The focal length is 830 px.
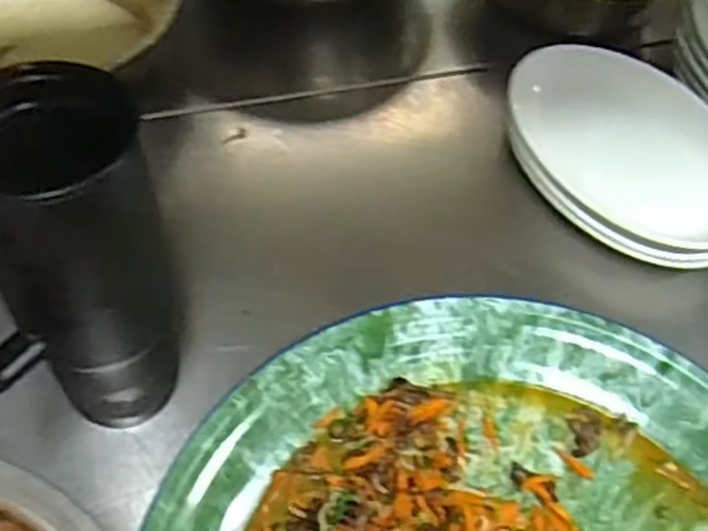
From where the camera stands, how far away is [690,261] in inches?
27.28

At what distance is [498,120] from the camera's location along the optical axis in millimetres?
801

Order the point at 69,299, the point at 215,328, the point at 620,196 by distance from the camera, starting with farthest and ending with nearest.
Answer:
the point at 620,196
the point at 215,328
the point at 69,299

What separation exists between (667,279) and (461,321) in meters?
0.216

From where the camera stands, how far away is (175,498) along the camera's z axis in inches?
19.99

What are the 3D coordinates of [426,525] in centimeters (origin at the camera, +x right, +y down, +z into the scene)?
(4.3, 15.5, 48.9)

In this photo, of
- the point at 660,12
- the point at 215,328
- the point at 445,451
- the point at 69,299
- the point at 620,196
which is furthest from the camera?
the point at 660,12

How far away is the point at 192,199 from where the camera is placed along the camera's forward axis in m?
0.688

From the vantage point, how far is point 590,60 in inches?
30.54

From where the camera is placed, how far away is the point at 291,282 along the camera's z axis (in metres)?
0.683

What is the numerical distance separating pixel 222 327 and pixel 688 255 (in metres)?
0.393

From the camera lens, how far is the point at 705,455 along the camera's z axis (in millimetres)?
573

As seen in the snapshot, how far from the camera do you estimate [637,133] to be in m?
0.750

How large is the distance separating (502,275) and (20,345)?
0.399 meters

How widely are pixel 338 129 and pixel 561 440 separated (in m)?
0.376

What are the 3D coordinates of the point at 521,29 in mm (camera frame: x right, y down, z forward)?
(193, -271, 951)

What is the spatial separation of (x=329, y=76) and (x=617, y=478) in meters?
0.623

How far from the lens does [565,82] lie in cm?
77.5

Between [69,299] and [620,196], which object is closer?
[69,299]

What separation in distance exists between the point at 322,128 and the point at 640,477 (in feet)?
1.422

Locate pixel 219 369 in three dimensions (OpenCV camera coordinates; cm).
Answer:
(-10.2, 8.0, 63.9)

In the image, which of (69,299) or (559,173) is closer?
(69,299)

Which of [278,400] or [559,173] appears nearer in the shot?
[278,400]
